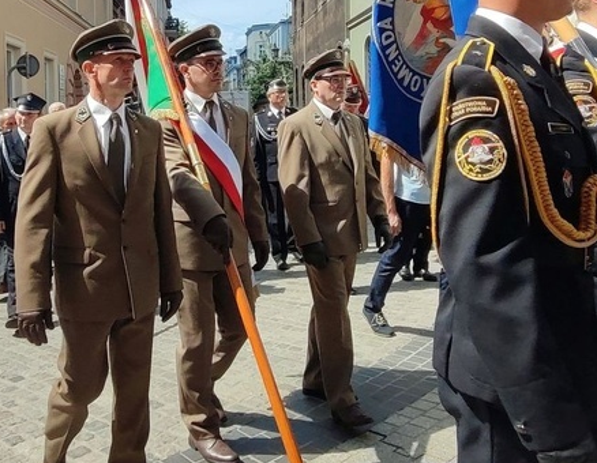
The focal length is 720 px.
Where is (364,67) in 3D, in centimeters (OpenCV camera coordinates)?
(179, -446, 1932)

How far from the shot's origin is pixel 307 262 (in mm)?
4062

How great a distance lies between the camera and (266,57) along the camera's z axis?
43.3 meters

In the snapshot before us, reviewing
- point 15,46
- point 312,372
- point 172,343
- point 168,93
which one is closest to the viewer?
point 168,93

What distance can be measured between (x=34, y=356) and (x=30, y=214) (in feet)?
9.90

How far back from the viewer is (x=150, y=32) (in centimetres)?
393

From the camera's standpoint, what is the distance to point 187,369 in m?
3.73

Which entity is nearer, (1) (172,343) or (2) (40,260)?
(2) (40,260)

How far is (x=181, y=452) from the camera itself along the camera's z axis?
3850 mm

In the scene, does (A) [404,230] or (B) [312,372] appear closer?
(B) [312,372]

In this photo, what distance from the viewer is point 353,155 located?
4.30 metres

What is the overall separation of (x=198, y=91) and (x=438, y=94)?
7.49ft

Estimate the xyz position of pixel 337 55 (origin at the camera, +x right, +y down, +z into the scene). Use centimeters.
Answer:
(25, -111, 449)

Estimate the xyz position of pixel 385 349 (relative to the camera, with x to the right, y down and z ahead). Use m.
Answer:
(0.66, 0.89, 5.48)

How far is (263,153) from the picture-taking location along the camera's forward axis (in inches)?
368

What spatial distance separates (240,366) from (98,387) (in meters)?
2.03

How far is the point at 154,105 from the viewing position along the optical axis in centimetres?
382

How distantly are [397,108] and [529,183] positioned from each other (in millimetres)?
1611

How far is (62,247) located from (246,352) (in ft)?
8.28

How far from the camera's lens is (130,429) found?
10.3 feet

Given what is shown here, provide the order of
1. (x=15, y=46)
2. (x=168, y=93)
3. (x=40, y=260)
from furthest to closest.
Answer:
(x=15, y=46) > (x=168, y=93) > (x=40, y=260)

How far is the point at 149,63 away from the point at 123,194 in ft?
3.66

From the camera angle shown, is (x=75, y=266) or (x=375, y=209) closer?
(x=75, y=266)
